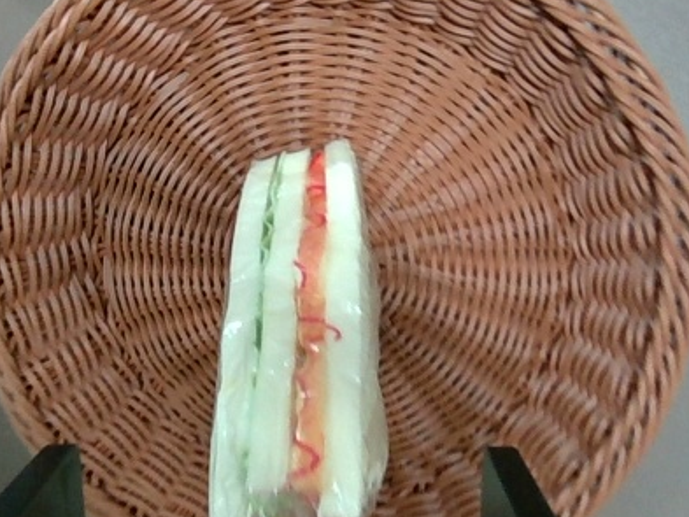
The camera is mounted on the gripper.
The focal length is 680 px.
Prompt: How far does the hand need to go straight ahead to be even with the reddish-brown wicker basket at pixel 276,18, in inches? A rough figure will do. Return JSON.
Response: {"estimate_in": 6}

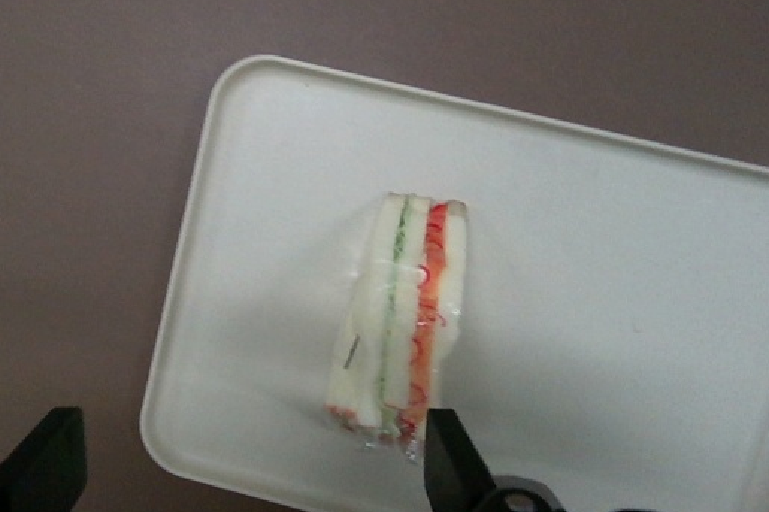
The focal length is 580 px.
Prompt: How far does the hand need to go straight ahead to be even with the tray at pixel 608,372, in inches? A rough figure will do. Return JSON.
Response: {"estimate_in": 7}

